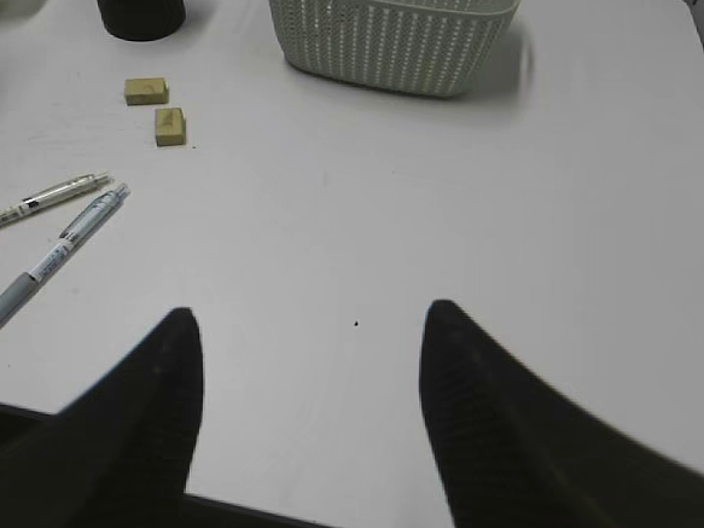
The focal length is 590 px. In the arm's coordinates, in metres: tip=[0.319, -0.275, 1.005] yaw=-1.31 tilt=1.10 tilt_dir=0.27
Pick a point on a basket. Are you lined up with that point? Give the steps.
Basket: at (402, 23)
Going straight down, the gripper lands: below the picture
Offset right in the picture ≈ 0.072 m
Offset up in the picture ≈ 0.339 m
Picture right, in the arm's axes = (cos(yaw), sin(yaw)) = (cos(-1.31), sin(-1.31)) = (0.258, -0.966)
Picture up, in the arm's axes = (-sin(yaw), cos(yaw)) = (0.966, 0.258)
Move = offset right × picture right + offset up × picture up = 0.072 × (0.258, -0.966) + 0.339 × (0.966, 0.258) = (0.346, 0.018) m
Target = tip + move = (0.319, -0.275) + (0.346, 0.018) = (0.665, -0.257) m
Length of the move = √(0.346² + 0.018²) = 0.346 m
Lined up (within 0.02 m)? 0.346 ≥ 0.02, so no
